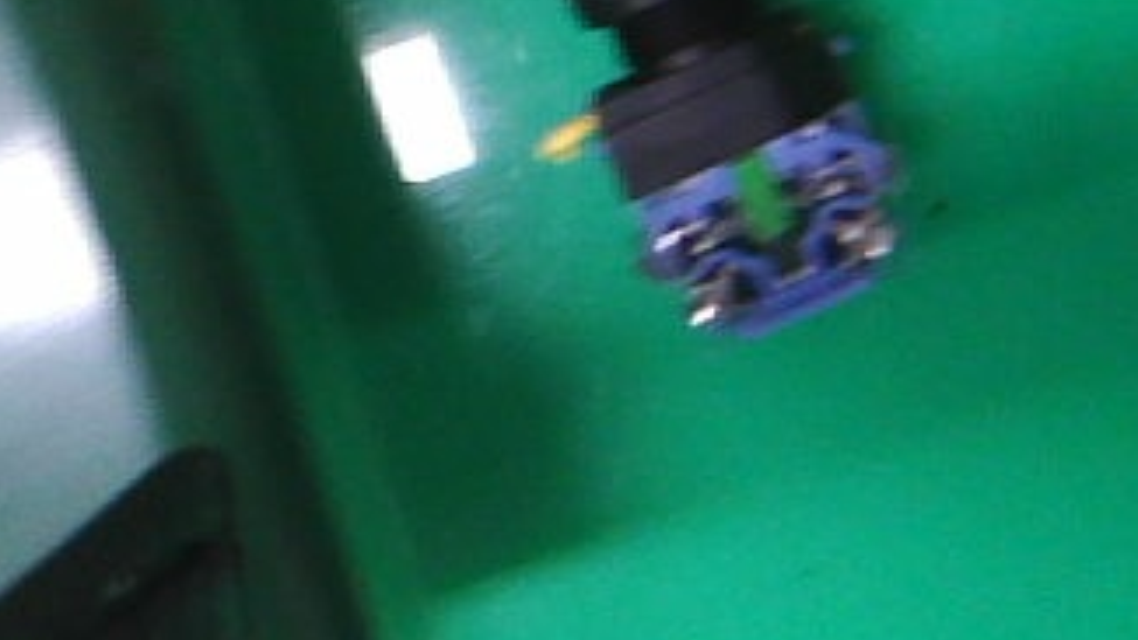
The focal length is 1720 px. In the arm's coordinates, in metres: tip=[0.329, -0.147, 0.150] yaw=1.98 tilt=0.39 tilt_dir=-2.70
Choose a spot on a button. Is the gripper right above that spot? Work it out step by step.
Button: at (674, 75)
Going straight down, the gripper lands at: (763, 348)
Gap right in the picture ≈ -0.010 m
Gap up in the picture ≈ 0.039 m
Picture right, in the arm's axes = (cos(yaw), sin(yaw)) = (cos(1.98), sin(1.98)) = (-0.398, 0.917)
Picture up, in the arm's axes = (-sin(yaw), cos(yaw)) = (-0.917, -0.398)
Move = gap right · picture right + gap up · picture up = -0.010 · (-0.398, 0.917) + 0.039 · (-0.917, -0.398) = (-0.032, -0.025) m
New position = tip + move = (0.329, -0.147) + (-0.032, -0.025) = (0.297, -0.172) m
Length of the move = √((-0.032)² + (-0.025)²) = 0.041 m
Lined up (within 0.02 m)? 0.041 ≥ 0.02, so no
